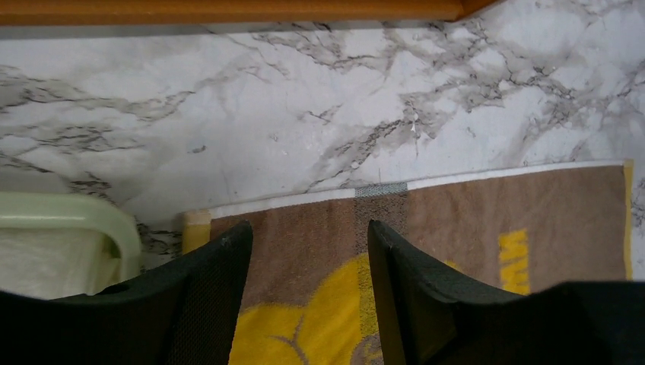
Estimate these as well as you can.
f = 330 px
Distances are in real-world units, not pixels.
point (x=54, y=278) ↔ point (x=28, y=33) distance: 121 millimeters.
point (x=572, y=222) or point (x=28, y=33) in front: Point (x=28, y=33).
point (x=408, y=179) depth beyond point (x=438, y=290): 187 millimeters.
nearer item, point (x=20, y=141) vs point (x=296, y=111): Point (x=20, y=141).
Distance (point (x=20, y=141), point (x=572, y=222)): 460 millimeters.
